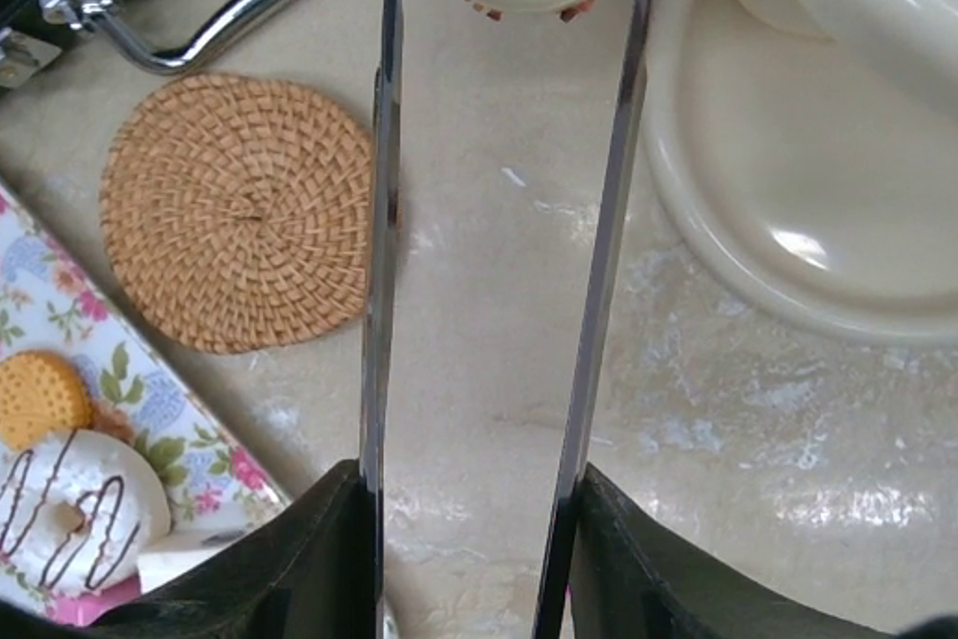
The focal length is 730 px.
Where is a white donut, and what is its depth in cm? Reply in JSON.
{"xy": [80, 504], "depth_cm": 28.6}
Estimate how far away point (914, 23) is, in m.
0.10
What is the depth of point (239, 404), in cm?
30.3
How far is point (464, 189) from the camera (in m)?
0.26
